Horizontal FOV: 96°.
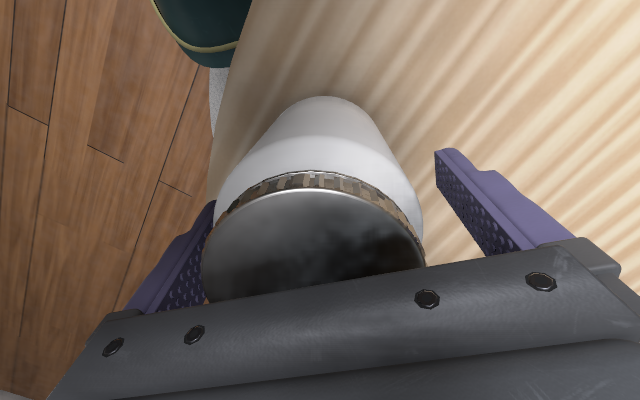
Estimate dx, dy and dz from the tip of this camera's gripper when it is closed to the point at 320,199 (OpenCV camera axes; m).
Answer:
(-0.004, 0.004, -0.075)

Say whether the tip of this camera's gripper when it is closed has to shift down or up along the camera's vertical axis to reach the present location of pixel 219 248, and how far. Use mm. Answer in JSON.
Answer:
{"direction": "down", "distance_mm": 19}

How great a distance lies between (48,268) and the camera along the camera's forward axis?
1.290 metres

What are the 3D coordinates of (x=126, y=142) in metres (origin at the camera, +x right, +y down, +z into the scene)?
(-0.678, -0.201, 1.006)

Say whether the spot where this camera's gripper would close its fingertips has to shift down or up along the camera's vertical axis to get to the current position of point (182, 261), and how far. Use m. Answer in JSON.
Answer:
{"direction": "down", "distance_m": 0.029}

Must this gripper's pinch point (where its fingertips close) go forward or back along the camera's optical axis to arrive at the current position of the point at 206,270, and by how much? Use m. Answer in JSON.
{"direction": "back", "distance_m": 0.062}

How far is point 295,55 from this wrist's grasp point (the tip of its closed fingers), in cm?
9.9

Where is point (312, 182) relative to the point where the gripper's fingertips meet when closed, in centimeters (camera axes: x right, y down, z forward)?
(-0.6, -0.1, -7.1)

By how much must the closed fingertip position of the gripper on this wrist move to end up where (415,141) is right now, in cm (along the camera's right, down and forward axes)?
(6.6, -3.8, 5.7)

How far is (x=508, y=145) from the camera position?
0.208 metres

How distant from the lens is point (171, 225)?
1.157m

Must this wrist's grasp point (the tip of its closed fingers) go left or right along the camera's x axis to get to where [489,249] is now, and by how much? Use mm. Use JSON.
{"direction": "right", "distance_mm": 54}

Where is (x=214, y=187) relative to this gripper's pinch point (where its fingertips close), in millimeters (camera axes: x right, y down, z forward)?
(-90, -6, 81)

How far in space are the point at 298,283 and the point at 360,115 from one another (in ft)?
0.344

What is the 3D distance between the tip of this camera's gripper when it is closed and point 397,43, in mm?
109

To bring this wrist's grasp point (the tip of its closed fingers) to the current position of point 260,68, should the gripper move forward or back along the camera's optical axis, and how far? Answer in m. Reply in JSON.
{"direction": "forward", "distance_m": 0.039}

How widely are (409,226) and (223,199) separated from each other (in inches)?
2.60

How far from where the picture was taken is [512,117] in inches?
7.86

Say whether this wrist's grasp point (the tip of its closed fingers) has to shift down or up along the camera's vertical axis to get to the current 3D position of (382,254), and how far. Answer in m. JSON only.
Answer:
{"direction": "down", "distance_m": 0.020}

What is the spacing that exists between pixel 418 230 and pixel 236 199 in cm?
6.7
